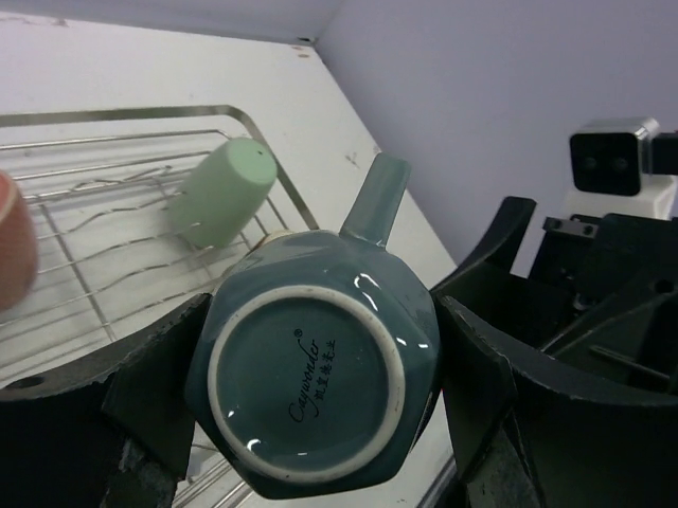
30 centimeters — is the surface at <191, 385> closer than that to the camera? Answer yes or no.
Yes.

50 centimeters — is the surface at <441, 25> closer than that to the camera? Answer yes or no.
No.

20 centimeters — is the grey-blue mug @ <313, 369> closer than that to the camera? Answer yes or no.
Yes.

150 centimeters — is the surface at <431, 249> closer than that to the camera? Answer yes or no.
Yes.

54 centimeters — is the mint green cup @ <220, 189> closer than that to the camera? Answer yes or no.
Yes.

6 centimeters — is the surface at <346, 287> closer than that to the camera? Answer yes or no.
No.

